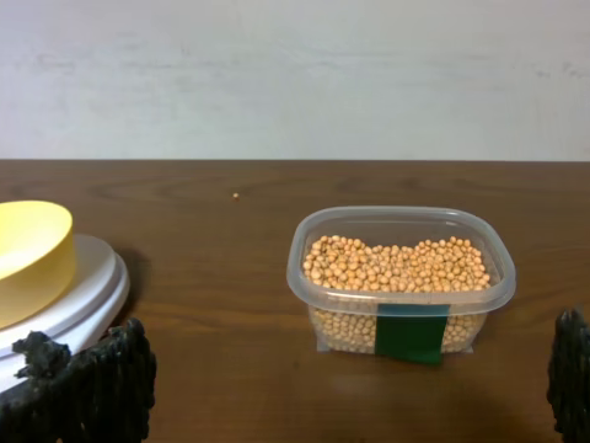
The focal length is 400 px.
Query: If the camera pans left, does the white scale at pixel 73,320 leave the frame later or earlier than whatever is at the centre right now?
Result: later
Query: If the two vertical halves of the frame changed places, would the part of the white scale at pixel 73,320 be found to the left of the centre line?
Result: no
